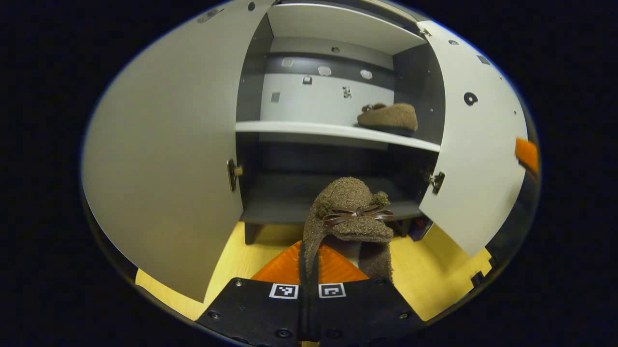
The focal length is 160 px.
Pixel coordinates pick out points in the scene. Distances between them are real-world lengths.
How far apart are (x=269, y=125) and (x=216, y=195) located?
145 mm

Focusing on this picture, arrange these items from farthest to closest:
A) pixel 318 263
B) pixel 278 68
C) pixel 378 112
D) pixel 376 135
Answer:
pixel 278 68
pixel 378 112
pixel 376 135
pixel 318 263

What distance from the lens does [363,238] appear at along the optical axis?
4.46 inches

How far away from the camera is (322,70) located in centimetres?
39.8

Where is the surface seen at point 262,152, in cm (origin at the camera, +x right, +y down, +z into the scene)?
(-14.3, -8.7, 46.8)

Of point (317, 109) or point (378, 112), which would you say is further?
point (317, 109)

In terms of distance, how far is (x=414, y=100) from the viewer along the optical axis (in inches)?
13.41

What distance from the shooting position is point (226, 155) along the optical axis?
7.91 inches

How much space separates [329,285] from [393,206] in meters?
0.339

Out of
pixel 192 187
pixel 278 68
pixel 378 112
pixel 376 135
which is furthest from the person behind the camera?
pixel 278 68

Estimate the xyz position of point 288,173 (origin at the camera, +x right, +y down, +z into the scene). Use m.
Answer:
(-0.062, -0.009, 0.484)

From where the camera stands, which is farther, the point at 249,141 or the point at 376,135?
the point at 249,141

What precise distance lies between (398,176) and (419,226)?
0.196 m

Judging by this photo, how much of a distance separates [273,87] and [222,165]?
0.383 m

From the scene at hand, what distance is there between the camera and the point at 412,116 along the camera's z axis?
0.762ft

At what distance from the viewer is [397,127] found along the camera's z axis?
26.1 centimetres

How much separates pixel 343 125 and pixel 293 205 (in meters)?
0.344

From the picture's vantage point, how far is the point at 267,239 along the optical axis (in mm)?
344

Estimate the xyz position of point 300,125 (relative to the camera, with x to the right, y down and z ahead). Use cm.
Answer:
(-1.3, -9.2, 23.4)

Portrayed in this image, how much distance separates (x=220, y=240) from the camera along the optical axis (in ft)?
0.570

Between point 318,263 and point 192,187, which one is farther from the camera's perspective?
point 192,187

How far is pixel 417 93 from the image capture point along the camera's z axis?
31.5cm

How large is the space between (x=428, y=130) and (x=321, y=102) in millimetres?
343
